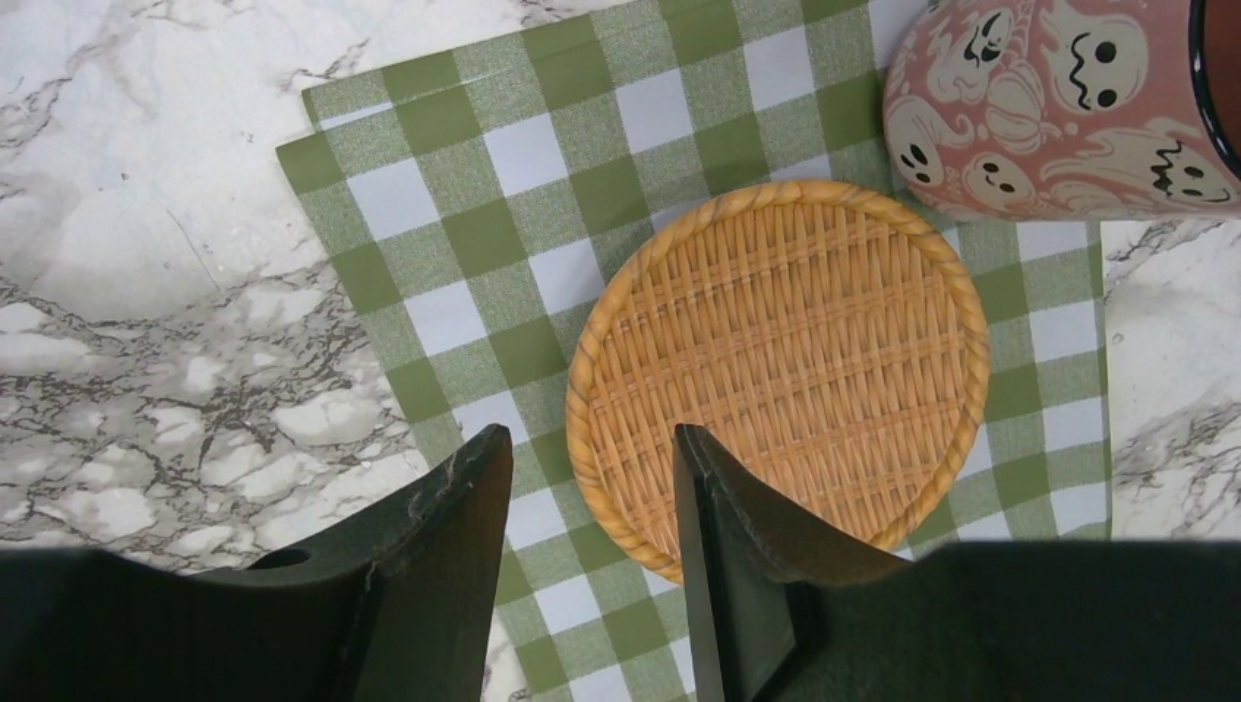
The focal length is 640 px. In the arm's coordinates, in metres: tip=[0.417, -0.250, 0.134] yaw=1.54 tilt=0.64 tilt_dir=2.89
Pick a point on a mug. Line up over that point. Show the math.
Mug: pixel (1061, 101)
Where the gripper would land: (561, 338)
Gap right in the image ≈ 0.124 m
Gap up in the image ≈ 0.080 m
Image right, in the arm's axes = (cos(yaw), sin(yaw)) = (cos(1.54), sin(1.54)) = (0.031, 1.000)
Image up, in the arm's axes = (-sin(yaw), cos(yaw)) = (-1.000, 0.031)
Move = gap right * image right + gap up * image up = 0.124 * (0.031, 1.000) + 0.080 * (-1.000, 0.031) = (-0.076, 0.126) m
Goal = tip + move = (0.417, -0.250) + (-0.076, 0.126) = (0.341, -0.124) m
Length of the move = sqrt((-0.076)^2 + 0.126^2) = 0.147 m
Lined up to begin with (within 0.02 m)? 0.147 >= 0.02, so no
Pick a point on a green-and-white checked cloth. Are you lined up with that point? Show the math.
Green-and-white checked cloth: pixel (510, 154)
Where the gripper would land: (561, 338)
Gap right in the image ≈ -0.018 m
Gap up in the image ≈ 0.070 m
Image right, in the arm's axes = (cos(yaw), sin(yaw)) = (cos(1.54), sin(1.54)) = (0.031, 1.000)
Image up, in the arm's axes = (-sin(yaw), cos(yaw)) = (-1.000, 0.031)
Move = gap right * image right + gap up * image up = -0.018 * (0.031, 1.000) + 0.070 * (-1.000, 0.031) = (-0.071, -0.016) m
Goal = tip + move = (0.417, -0.250) + (-0.071, -0.016) = (0.346, -0.266) m
Length of the move = sqrt((-0.071)^2 + (-0.016)^2) = 0.073 m
Lined up (within 0.02 m)? 0.073 >= 0.02, so no
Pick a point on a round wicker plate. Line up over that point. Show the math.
Round wicker plate: pixel (786, 325)
Where the gripper would land: (561, 338)
Gap right in the image ≈ 0.090 m
Gap up in the image ≈ 0.006 m
Image right, in the arm's axes = (cos(yaw), sin(yaw)) = (cos(1.54), sin(1.54)) = (0.031, 1.000)
Image up, in the arm's axes = (-sin(yaw), cos(yaw)) = (-1.000, 0.031)
Move = gap right * image right + gap up * image up = 0.090 * (0.031, 1.000) + 0.006 * (-1.000, 0.031) = (-0.003, 0.090) m
Goal = tip + move = (0.417, -0.250) + (-0.003, 0.090) = (0.414, -0.160) m
Length of the move = sqrt((-0.003)^2 + 0.090^2) = 0.090 m
Lined up to begin with (within 0.02 m)? 0.090 >= 0.02, so no
